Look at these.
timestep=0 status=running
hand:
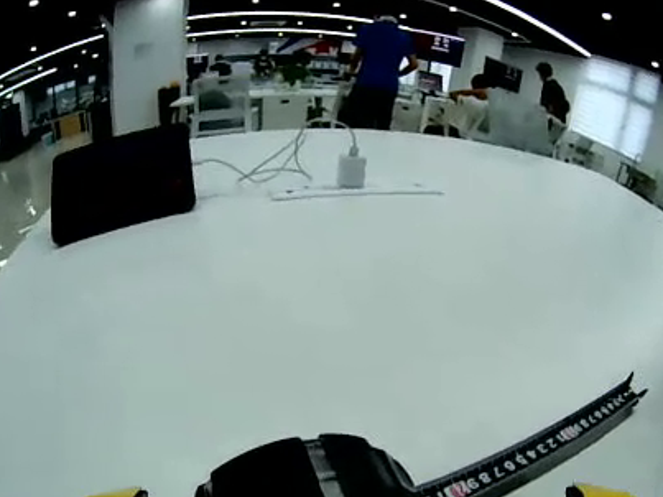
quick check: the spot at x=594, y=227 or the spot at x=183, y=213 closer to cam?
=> the spot at x=183, y=213
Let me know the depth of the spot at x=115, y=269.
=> 34.5 cm
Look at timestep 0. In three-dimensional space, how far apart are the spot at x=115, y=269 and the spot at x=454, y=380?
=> 36.4 cm
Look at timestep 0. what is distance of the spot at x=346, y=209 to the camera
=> 49.3 cm
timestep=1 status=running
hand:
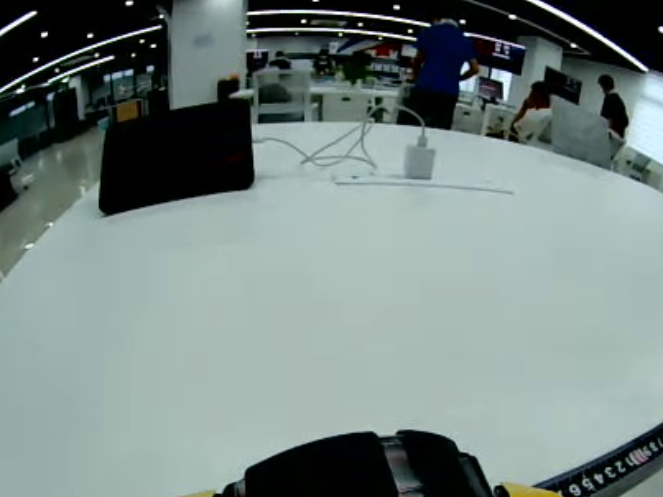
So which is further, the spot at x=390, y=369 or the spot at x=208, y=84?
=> the spot at x=208, y=84
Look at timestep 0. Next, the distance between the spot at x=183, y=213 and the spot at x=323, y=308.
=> 29.3 cm
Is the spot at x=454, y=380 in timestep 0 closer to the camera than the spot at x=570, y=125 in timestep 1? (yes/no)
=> yes
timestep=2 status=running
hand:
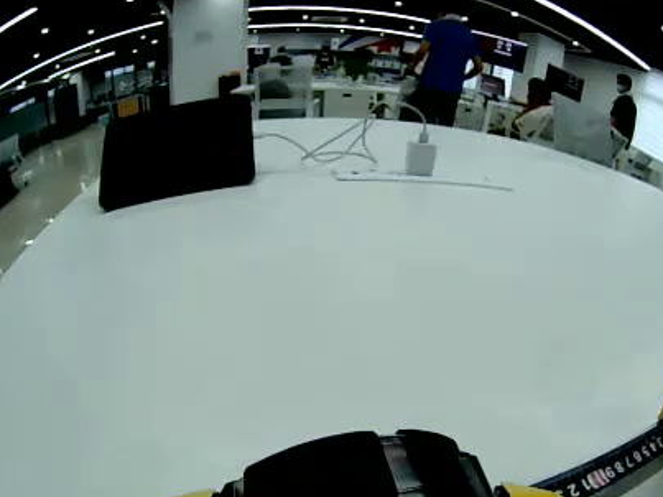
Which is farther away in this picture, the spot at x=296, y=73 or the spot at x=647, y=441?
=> the spot at x=296, y=73
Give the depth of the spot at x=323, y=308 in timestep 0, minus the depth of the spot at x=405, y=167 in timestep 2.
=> -27.7 cm
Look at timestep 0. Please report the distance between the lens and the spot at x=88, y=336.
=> 25.0 cm
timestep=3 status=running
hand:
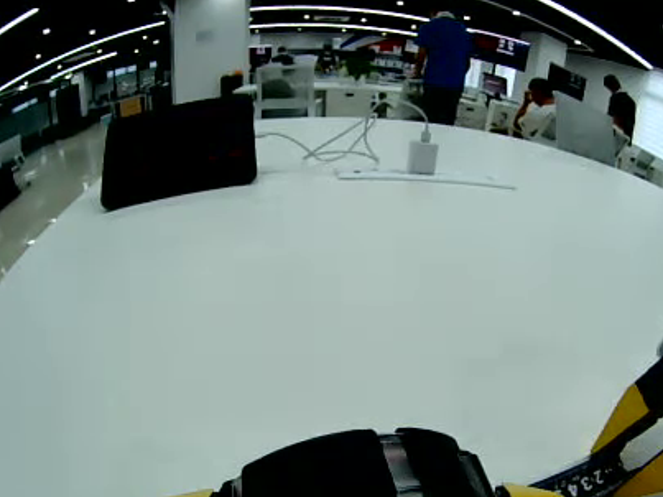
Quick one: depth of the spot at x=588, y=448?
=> 13.4 cm
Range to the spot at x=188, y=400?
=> 17.1 cm
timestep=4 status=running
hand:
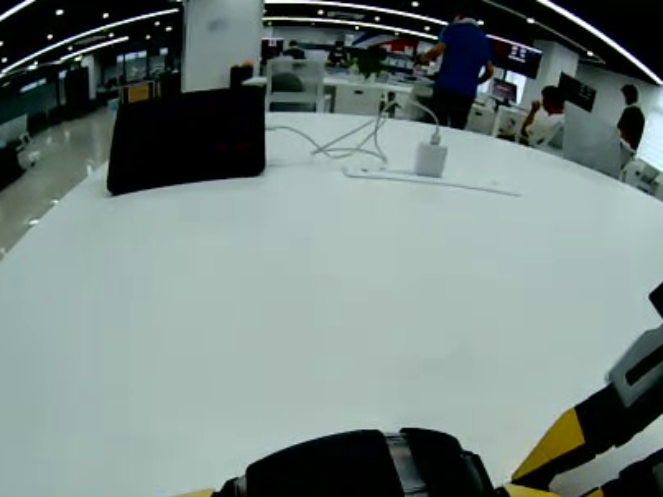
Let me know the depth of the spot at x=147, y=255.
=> 29.0 cm
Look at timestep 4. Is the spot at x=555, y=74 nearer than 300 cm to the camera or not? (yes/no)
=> no
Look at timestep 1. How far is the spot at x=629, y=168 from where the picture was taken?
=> 370.5 cm
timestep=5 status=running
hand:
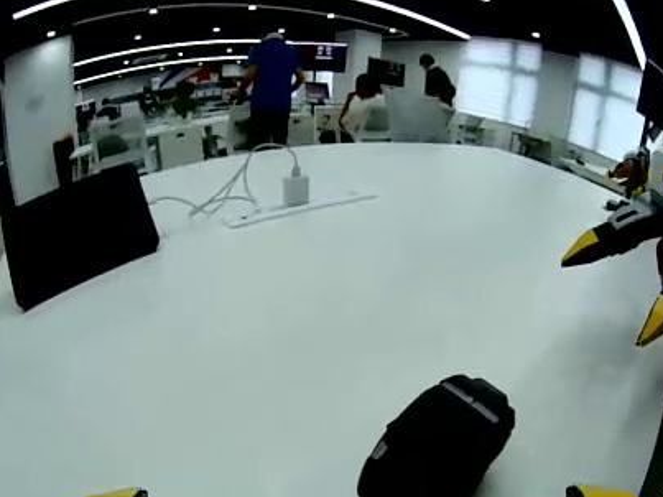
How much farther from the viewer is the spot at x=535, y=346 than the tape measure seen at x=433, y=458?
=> 16.0 cm
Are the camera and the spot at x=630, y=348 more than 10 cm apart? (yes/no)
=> yes
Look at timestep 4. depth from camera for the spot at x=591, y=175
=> 96.6 cm
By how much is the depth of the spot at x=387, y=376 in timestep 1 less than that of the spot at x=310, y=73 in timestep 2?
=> 252.2 cm
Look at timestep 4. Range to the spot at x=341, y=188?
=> 44.9 cm
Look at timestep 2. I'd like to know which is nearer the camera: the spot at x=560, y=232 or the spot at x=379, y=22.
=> the spot at x=560, y=232
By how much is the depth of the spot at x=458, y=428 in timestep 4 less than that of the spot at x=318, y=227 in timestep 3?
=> 19.2 cm
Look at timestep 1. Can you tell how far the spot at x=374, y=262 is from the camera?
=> 30.6 cm
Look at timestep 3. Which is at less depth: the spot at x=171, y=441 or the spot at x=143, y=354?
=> the spot at x=171, y=441
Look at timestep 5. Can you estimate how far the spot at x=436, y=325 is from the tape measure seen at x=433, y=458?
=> 19.8 cm
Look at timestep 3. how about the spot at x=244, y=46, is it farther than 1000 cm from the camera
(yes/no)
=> no
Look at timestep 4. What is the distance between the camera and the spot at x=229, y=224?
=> 34.3 cm
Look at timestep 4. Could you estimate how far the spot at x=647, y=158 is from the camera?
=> 382.3 cm
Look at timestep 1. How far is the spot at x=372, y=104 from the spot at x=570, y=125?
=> 195.0 cm
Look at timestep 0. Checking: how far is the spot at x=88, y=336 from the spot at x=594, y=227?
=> 84.7 cm
